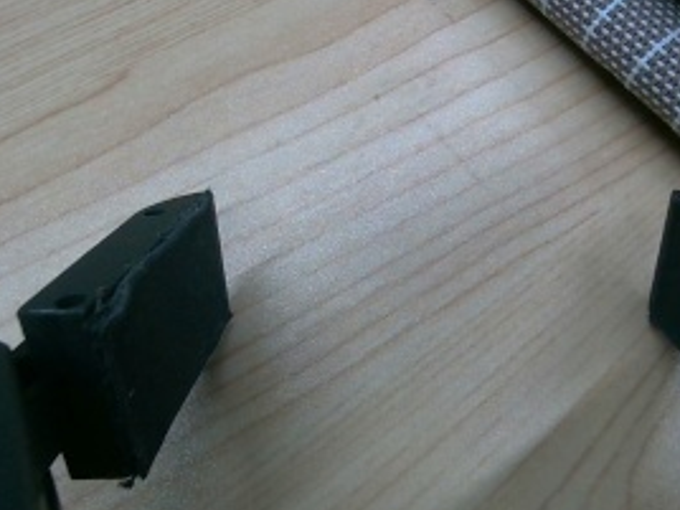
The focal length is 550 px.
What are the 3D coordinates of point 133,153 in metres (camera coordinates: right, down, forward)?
(-0.043, -0.022, 0.122)

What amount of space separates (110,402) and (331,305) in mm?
46

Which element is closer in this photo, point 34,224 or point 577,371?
point 577,371

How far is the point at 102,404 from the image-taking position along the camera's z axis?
0.068 metres

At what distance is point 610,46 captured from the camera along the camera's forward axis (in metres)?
0.110

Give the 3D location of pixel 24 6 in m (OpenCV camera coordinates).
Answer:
(-0.075, -0.060, 0.141)

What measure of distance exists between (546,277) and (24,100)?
119 millimetres

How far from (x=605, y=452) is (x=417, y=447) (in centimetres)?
3.3

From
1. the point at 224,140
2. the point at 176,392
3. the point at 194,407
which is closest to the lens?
the point at 176,392

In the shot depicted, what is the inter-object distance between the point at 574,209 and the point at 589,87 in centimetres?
3.2

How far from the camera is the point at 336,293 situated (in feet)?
0.351

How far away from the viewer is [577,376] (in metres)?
0.097

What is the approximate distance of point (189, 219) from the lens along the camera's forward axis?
0.279ft

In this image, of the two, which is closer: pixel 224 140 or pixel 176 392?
pixel 176 392

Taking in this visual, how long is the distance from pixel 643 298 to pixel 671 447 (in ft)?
0.091

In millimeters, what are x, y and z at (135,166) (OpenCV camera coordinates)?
(-42, -19, 121)

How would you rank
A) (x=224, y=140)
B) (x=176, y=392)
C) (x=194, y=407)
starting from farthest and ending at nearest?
(x=224, y=140), (x=194, y=407), (x=176, y=392)

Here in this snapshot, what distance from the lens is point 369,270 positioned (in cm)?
10.8

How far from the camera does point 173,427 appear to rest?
10.0 cm

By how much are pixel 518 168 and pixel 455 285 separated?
0.030 m

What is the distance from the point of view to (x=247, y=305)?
10.8 cm

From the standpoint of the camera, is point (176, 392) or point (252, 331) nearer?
point (176, 392)

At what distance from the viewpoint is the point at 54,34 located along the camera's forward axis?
0.137 meters
